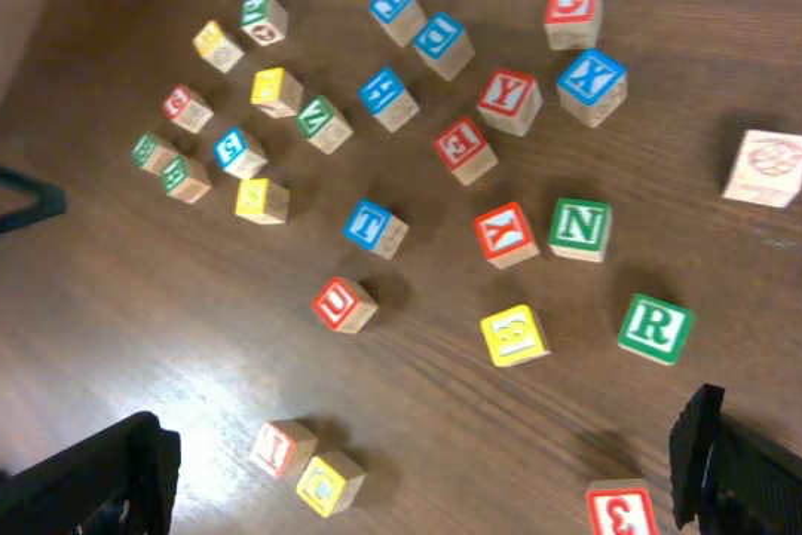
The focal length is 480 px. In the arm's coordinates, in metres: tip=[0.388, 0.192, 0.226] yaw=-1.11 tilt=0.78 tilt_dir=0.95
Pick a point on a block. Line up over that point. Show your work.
Block: at (776, 155)
Spot straight below the gripper: (556, 403)
Gap right in the picture ≈ 0.123 m
Gap up in the picture ≈ 0.129 m
Picture right, in the arm's axes = (cos(yaw), sin(yaw)) = (cos(-1.11), sin(-1.11)) = (0.445, -0.896)
Picture up, in the arm's axes = (-sin(yaw), cos(yaw)) = (0.896, 0.445)
Move = gap right × picture right + gap up × picture up = 0.123 × (0.445, -0.896) + 0.129 × (0.896, 0.445) = (0.170, -0.053) m
Goal = tip + move = (0.388, 0.192) + (0.170, -0.053) = (0.558, 0.139) m
Distance to move = √(0.170² + (-0.053)²) = 0.178 m
Lined up to begin with (within 0.02 m)? 0.178 ≥ 0.02, so no
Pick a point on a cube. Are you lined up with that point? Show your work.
Cube: at (514, 336)
Spot straight below the gripper: (556, 403)
Gap right in the picture ≈ -0.018 m
Gap up in the picture ≈ 0.039 m
Picture right, in the arm's axes = (cos(yaw), sin(yaw)) = (cos(-1.11), sin(-1.11)) = (0.445, -0.896)
Picture up, in the arm's axes = (-sin(yaw), cos(yaw)) = (0.896, 0.445)
Move = gap right × picture right + gap up × picture up = -0.018 × (0.445, -0.896) + 0.039 × (0.896, 0.445) = (0.027, 0.033) m
Goal = tip + move = (0.388, 0.192) + (0.027, 0.033) = (0.415, 0.225) m
Distance to move = √(0.027² + 0.033²) = 0.043 m
Lined up (within 0.02 m)? 0.043 ≥ 0.02, so no
